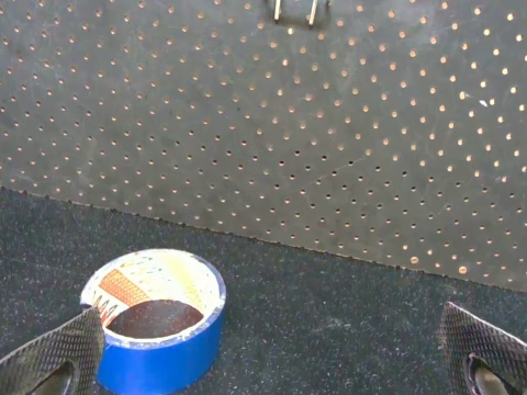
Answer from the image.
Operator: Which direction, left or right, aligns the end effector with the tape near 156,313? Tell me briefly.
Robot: Going by the photo, left.
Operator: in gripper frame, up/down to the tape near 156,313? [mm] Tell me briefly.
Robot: Looks like 139 mm down.
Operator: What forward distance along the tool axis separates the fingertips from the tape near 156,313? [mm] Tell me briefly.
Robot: 133 mm in the pointing direction.
